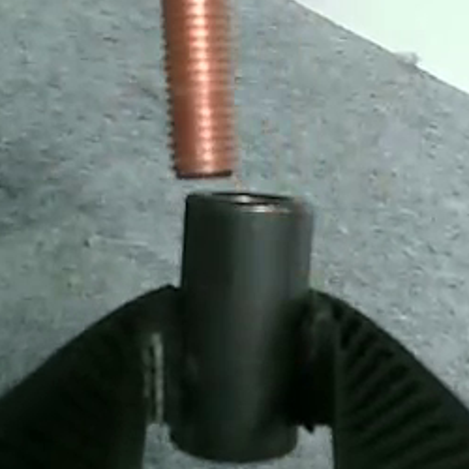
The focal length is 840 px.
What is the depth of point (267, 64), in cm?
46.2
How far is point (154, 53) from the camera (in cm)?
43.7
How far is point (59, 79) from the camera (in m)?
0.392
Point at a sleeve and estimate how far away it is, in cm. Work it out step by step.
Location: (244, 246)
Opposite edges: (175, 321), (300, 332)
Apparent span = √((300 − 175)² + (332 − 321)²) = 125 px
Physical span ≈ 1.8 cm
Distance from the camera = focal length × physical span ÷ apparent span = 840 × 1.8 ÷ 125 = 12.1 cm
